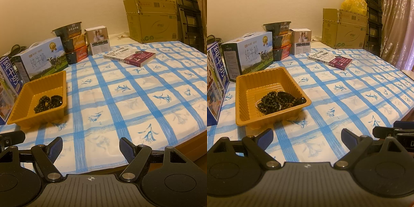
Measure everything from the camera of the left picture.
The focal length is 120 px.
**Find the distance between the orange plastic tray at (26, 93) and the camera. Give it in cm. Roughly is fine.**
49 cm

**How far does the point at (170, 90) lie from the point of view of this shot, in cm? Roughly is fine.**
42 cm

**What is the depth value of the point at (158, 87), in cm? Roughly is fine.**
45 cm

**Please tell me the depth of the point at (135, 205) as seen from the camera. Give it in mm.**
37 mm

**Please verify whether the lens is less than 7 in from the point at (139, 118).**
no

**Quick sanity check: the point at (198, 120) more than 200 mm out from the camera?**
yes

